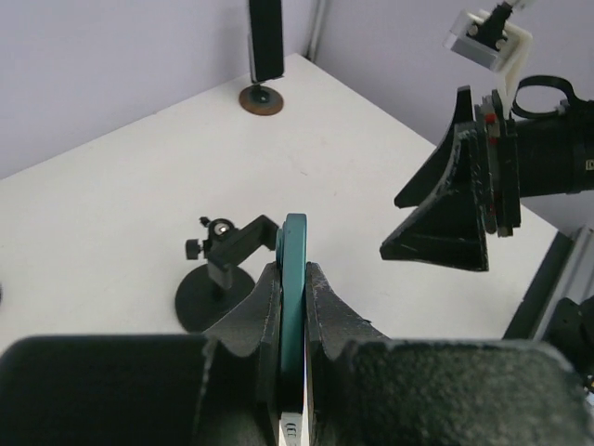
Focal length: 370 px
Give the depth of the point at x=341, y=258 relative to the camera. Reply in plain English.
Approximately 57.2 centimeters.
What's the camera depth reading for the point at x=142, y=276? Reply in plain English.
49.7 centimeters, roughly.
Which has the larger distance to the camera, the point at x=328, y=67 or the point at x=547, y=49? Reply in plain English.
The point at x=328, y=67 is the farther one.
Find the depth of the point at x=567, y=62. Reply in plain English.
Somewhere near 60.5 centimeters.
